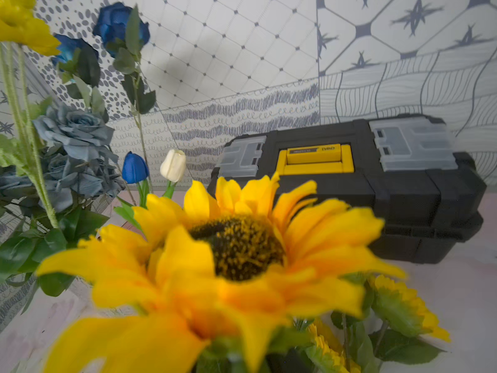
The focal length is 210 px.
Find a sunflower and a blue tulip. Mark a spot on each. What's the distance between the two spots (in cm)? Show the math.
Sunflower: pixel (398, 306), depth ~ 29.0 cm
Blue tulip: pixel (136, 171), depth ~ 30.7 cm
Gap in the image plane ~ 41.2 cm
Depth gap = 30.7 - 29.0 = 1.7 cm
Distance = sqrt(gap in the image plane**2 + depth gap**2) = sqrt(41.2**2 + 1.7**2) = 41.2 cm
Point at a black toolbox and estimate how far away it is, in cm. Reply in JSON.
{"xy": [426, 195], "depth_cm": 27.5}
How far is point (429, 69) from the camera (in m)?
0.356
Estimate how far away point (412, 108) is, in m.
0.397
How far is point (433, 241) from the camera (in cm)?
31.1
